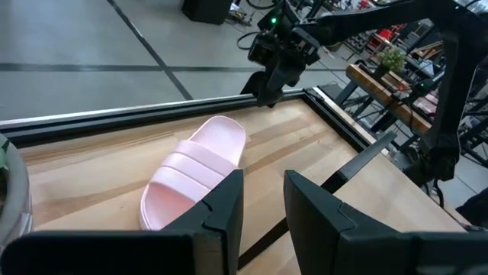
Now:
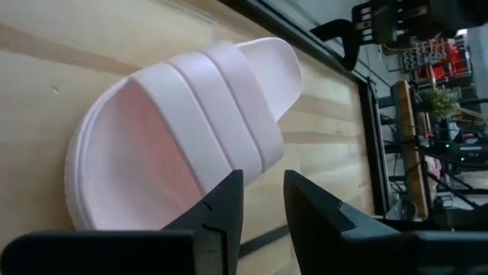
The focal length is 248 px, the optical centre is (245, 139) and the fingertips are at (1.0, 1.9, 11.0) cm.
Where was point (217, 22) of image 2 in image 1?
[175, 132]
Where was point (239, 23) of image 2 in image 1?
[187, 124]
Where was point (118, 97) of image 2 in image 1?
[149, 193]
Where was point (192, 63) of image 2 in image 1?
[172, 159]
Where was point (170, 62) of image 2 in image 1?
[162, 165]
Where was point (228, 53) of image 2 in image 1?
[186, 145]
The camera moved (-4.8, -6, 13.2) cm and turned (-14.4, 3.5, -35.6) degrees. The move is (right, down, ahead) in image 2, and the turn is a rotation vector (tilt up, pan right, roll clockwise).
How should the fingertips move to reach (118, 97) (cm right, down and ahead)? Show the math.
In image 1: (149, 193)
Lens distortion: small
Corrected for the turn = (149, 193) rotated by (14.4, -3.5, 35.6) degrees = (136, 62)
Shift in y = 62 - 97 = -35 px
Pixels from centre = 62 - 139 = -77 px
Depth = (focal length × move down - pixels from centre × move ahead) / shift = (248 × (-6) - (-77) × 13.2) / (-35) = (-1488 - (-1016.4)) / (-35) = -471.6 / (-35) = 13.5 cm
Right of the camera = (x - centre x) × depth / focal length = (118 - 245) × 13.5 / 248 = -6.9 cm
Down from the camera = (y - centre y) × depth / focal length = (97 - 139) × 13.5 / 248 = -2.3 cm
Offset = (right, down, depth) - fingertips = (-6.9, -2.3, 13.5) - (1.0, 1.9, 11.0) = (-7.9, -4.2, 2.5) cm
Between the fingers? no
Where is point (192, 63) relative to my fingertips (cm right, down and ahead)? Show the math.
In image 1: (172, 159)
Lens distortion: small
Corrected for the turn = (172, 159) rotated by (14.4, -3.5, 35.6) degrees = (175, 46)
Shift in x = 175 - 192 = -17 px
Pixels from centre = 175 - 245 = -70 px
Depth = (focal length × move right - pixels from centre × move ahead) / shift = (248 × (-4.8) - (-70) × 13.2) / (-17) = (-1190.4 - (-924)) / (-17) = -266.4 / (-17) = 15.7 cm
Right of the camera = (x - centre x) × depth / focal length = (192 - 245) × 15.7 / 248 = -3.4 cm
Down from the camera = (y - centre y) × depth / focal length = (63 - 139) × 15.7 / 248 = -4.8 cm
Offset = (right, down, depth) - fingertips = (-3.4, -4.8, 15.7) - (1.0, 1.9, 11.0) = (-4.4, -6.7, 4.7) cm
Between the fingers? no
